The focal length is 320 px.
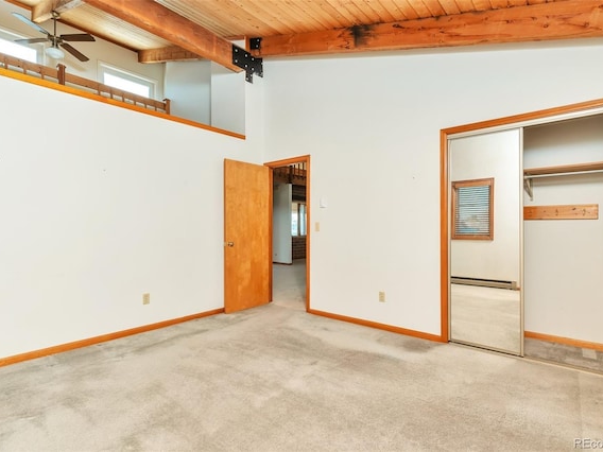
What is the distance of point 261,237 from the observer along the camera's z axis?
15.3ft

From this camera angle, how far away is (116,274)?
3333 mm

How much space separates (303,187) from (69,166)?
7.35 meters

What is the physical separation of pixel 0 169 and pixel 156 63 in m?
5.02

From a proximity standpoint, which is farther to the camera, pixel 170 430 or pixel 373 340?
pixel 373 340

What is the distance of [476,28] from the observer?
281 centimetres

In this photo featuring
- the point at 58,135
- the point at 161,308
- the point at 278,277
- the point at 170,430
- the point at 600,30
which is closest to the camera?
the point at 170,430

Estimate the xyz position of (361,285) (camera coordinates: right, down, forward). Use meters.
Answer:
(0.70, 0.70, 3.77)

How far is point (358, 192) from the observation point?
3.80m

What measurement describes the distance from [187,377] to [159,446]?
77 cm

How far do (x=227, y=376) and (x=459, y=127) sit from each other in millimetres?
2994

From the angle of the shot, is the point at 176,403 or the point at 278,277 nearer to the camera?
the point at 176,403

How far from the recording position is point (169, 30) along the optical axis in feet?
10.9

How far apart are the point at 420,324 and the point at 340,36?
319 cm

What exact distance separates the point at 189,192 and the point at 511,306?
11.8 ft

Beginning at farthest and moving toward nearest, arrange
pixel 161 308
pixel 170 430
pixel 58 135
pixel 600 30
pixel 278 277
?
pixel 278 277, pixel 161 308, pixel 58 135, pixel 600 30, pixel 170 430

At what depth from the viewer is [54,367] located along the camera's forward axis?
264cm

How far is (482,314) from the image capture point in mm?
3074

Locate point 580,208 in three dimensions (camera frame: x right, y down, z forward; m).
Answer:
(2.58, -0.16, 2.99)

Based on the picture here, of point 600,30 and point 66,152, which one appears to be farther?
point 66,152

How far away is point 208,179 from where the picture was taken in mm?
4133

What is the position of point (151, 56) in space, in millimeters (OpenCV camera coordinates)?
(-2985, -3365, 6449)

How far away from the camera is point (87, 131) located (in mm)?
3136
